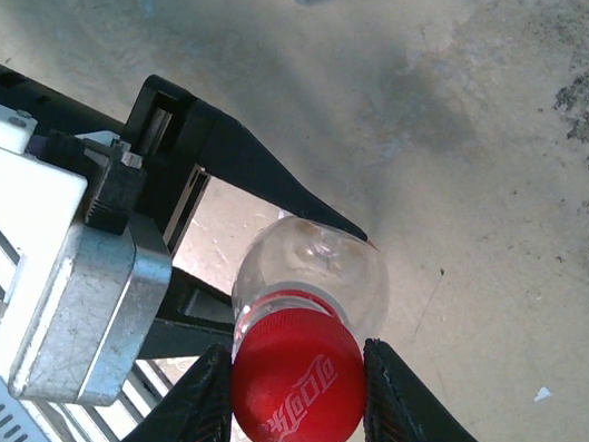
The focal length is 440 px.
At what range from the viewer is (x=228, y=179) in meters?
0.156

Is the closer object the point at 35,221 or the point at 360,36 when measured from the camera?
the point at 35,221

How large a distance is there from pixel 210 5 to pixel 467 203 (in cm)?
25.2

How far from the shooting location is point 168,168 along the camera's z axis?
148 millimetres

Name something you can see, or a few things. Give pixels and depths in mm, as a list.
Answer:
- red cap [297, 380]: 91 mm

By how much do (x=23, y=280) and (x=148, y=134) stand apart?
65mm

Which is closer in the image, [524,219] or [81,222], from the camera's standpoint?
[81,222]

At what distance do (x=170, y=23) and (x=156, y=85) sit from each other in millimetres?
235

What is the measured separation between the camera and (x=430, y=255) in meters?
0.341

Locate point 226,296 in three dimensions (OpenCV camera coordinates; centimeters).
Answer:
(-3.3, 3.7, 21.2)

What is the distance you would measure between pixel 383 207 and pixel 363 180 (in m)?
0.026

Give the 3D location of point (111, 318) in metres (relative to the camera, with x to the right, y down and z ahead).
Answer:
(-0.041, 0.022, 0.097)

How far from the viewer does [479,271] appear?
33.9 cm

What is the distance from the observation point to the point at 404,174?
33.8 cm

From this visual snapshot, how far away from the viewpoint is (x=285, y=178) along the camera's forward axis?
0.162 m

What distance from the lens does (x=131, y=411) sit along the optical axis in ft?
1.195

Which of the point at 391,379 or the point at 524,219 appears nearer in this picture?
the point at 391,379

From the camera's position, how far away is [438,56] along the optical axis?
33.1cm
